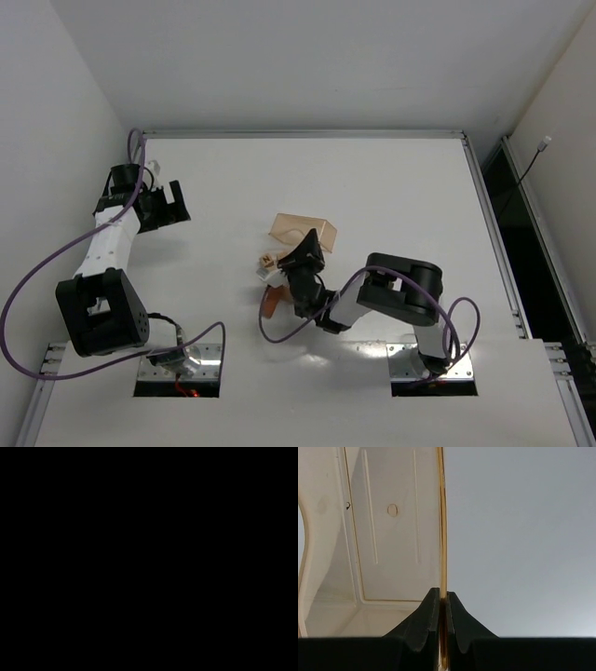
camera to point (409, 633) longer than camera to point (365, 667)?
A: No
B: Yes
B
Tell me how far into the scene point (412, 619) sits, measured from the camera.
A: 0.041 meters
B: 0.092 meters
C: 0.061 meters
B
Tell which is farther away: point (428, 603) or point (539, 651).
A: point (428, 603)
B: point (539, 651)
A
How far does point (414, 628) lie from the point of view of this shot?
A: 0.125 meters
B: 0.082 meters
B
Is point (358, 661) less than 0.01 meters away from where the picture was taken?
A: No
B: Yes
A
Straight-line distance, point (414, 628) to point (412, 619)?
0.009 meters
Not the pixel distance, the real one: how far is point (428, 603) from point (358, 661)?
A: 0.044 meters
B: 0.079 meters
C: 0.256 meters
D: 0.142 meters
B
